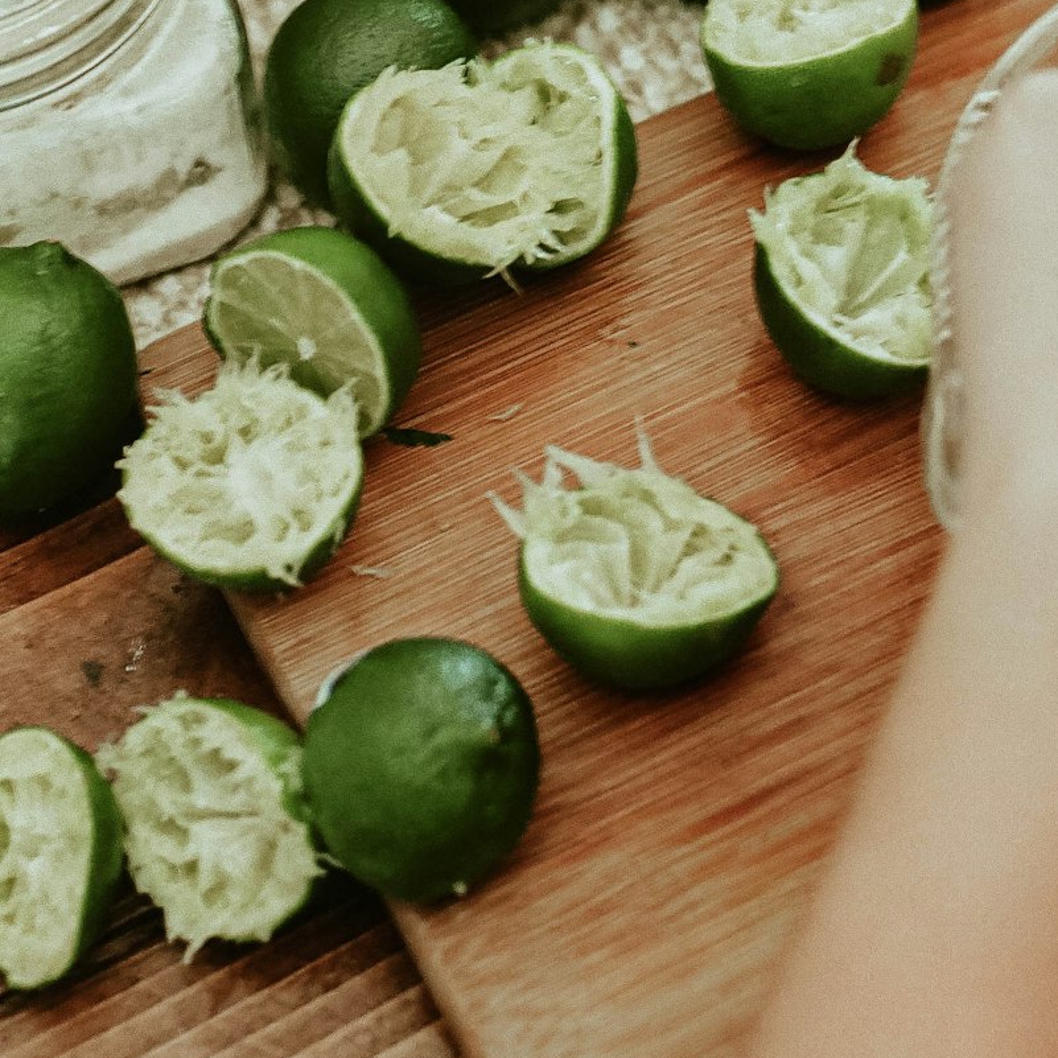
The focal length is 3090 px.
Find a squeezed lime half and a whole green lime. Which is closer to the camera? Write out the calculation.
Squeezed lime half: at (486, 164), depth ≈ 60.9 cm
Whole green lime: at (423, 766), depth ≈ 52.6 cm
Depths: 52.6 < 60.9
Closer: whole green lime
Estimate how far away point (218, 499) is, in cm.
57.3
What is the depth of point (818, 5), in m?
0.63
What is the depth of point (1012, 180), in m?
0.50
